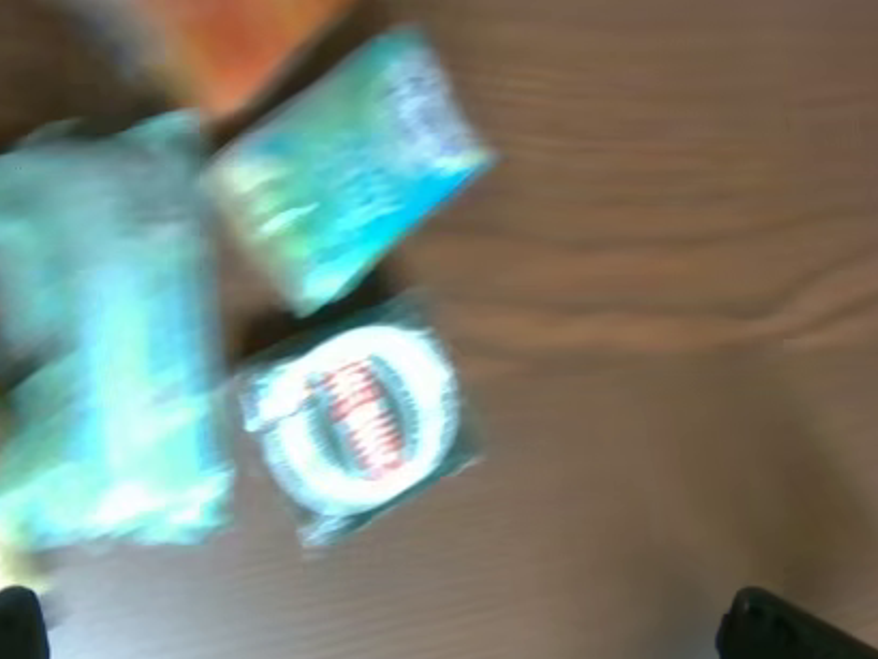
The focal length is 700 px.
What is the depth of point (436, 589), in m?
0.263
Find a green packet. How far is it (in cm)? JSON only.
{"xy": [359, 157], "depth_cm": 20.1}
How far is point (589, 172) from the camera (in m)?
0.272
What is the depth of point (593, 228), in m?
0.275
